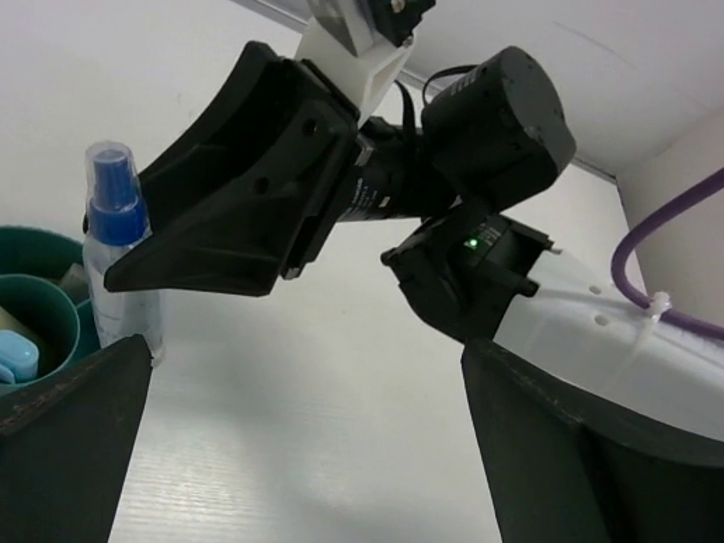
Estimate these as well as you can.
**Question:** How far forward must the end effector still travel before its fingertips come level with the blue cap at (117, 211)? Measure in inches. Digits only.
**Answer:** 3.6

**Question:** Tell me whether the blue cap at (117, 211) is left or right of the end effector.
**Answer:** left

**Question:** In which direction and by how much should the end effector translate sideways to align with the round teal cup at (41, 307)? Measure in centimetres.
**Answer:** left 15.9

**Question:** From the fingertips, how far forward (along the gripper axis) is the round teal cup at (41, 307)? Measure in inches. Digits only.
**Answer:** 4.4

